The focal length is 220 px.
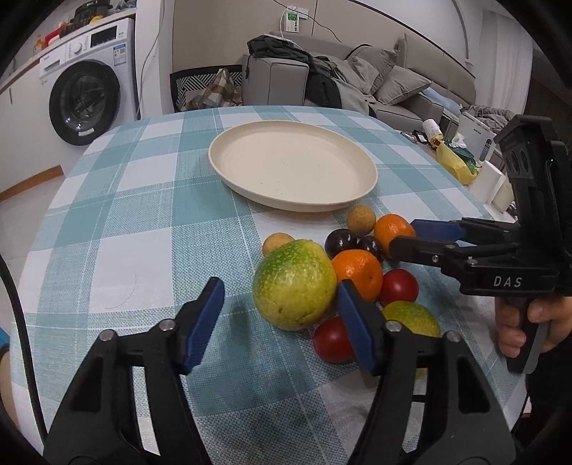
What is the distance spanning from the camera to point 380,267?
13.6cm

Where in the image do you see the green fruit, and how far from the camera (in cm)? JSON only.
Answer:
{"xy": [293, 284], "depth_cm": 10.4}

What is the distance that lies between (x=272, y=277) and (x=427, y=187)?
1.004 ft

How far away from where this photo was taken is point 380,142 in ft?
1.254

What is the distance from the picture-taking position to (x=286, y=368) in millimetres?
111

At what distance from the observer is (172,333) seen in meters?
0.067

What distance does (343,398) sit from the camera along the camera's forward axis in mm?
97

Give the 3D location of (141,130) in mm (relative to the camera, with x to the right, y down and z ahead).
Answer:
(-259, -175, 326)

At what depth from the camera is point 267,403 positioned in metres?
0.094

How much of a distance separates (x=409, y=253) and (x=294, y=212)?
4.35 inches

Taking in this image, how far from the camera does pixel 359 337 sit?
78 mm

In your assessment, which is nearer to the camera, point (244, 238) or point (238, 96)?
point (244, 238)

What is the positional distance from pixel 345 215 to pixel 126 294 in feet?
0.684

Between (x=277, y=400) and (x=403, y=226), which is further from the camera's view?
(x=403, y=226)

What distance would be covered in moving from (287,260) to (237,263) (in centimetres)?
6.3

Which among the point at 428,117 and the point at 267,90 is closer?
the point at 267,90

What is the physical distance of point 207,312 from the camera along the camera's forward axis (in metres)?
0.087

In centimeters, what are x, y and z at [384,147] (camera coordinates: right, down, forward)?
(19.7, -14.3, 36.4)
